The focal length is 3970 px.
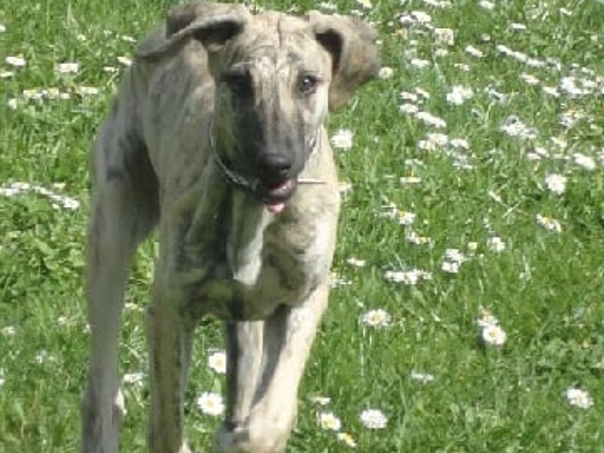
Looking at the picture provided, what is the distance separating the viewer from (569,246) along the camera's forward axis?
52.1ft

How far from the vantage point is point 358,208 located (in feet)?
52.9

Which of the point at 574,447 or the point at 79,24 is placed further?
the point at 79,24

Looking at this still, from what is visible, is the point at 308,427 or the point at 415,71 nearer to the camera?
the point at 308,427

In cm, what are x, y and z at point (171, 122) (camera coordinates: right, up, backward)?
(-38, 30, -1167)

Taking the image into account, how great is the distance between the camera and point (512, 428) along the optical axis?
43.9 ft

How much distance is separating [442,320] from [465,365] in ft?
1.99

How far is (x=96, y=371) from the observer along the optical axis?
11879mm

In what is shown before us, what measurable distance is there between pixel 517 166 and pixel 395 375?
3.45m

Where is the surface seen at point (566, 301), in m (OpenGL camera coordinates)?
(1.00, -0.28, -14.98)

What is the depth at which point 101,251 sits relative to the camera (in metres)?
12.1

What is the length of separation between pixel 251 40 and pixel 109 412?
166 centimetres

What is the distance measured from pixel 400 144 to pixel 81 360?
3.89 m

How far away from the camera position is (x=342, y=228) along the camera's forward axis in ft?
51.9

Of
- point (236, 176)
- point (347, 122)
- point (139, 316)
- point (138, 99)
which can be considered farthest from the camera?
point (347, 122)

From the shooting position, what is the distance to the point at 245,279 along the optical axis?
1092cm

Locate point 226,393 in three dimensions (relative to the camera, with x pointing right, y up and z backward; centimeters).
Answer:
(-23, -52, -1232)

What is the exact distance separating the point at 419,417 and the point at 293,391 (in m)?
2.32

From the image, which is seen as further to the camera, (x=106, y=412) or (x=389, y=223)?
(x=389, y=223)

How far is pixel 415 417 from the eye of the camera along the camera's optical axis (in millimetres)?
13302

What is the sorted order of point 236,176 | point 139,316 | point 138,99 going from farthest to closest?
point 139,316, point 138,99, point 236,176

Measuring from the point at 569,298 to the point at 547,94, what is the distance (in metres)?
3.60

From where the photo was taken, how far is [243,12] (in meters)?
10.8
